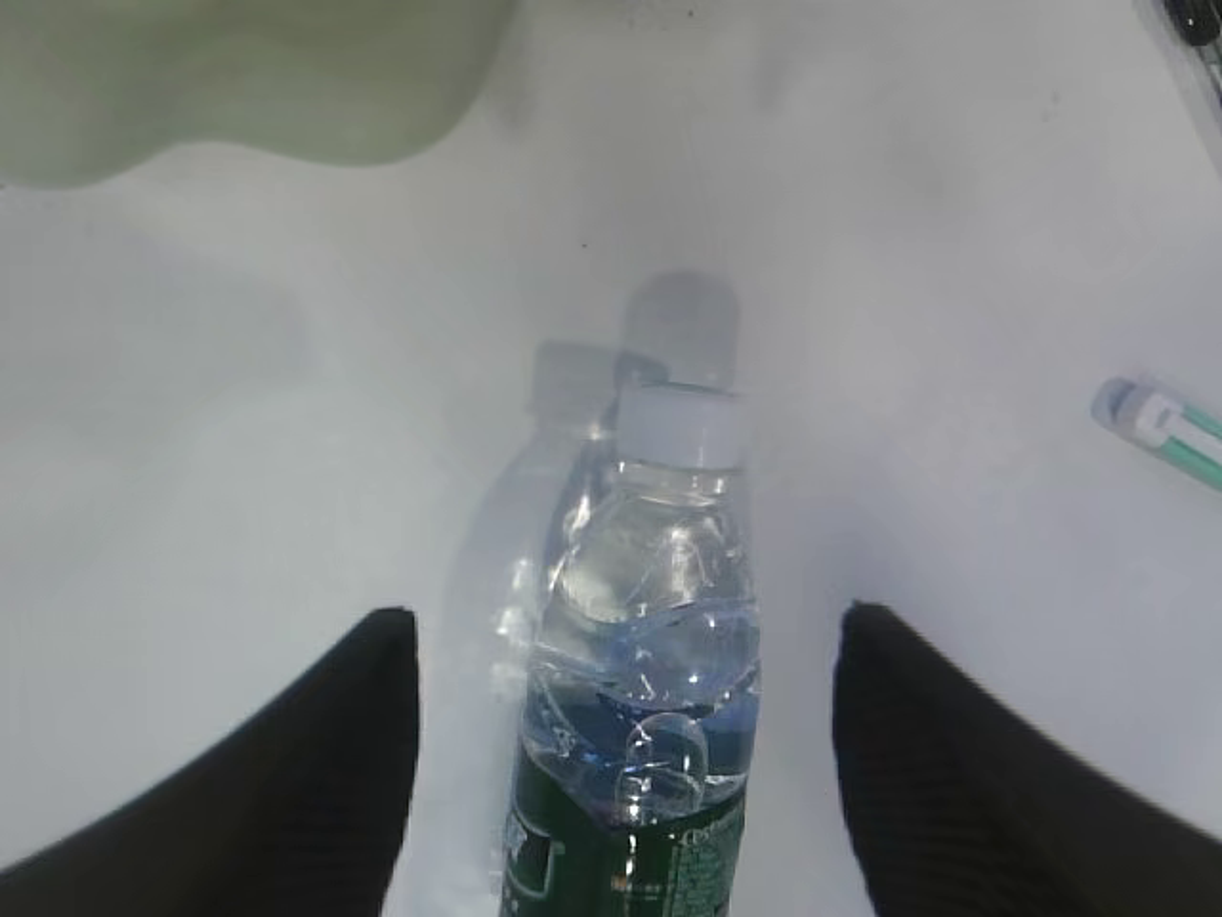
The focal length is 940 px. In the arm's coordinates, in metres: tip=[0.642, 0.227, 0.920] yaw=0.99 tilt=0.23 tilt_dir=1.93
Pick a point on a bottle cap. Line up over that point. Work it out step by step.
Bottle cap: at (673, 425)
Spot straight below the gripper: (553, 448)
Error right in the picture: about 0.026 m
Error up in the picture: about 0.013 m
Picture right, in the arm's axes = (cos(yaw), sin(yaw)) = (cos(0.99), sin(0.99)) = (0.549, 0.836)
Picture up, in the arm's axes = (-sin(yaw), cos(yaw)) = (-0.836, 0.549)
Move = error right * picture right + error up * picture up = 0.026 * (0.549, 0.836) + 0.013 * (-0.836, 0.549) = (0.003, 0.029) m
New position = tip + move = (0.642, 0.227) + (0.003, 0.029) = (0.645, 0.256) m
Length of the move = sqrt(0.003^2 + 0.029^2) = 0.029 m
Already lined up (within 0.02 m)? 0.029 >= 0.02, so no
